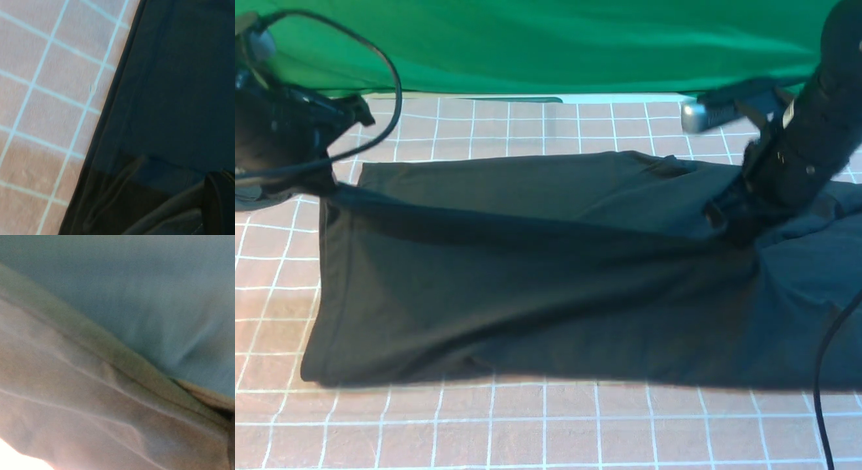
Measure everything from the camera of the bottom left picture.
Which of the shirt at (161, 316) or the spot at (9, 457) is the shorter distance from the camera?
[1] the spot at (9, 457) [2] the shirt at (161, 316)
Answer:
2
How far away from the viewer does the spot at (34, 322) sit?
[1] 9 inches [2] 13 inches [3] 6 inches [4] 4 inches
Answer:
3
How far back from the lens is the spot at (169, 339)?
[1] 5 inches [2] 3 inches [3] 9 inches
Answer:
1
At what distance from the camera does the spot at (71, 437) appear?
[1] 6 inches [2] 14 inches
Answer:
1
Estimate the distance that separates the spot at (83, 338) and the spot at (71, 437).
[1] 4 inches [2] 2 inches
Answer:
2
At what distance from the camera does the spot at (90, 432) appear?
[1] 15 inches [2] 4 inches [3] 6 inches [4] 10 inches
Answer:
3
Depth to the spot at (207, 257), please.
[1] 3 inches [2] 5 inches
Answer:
2
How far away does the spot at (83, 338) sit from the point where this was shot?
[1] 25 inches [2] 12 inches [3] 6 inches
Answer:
3
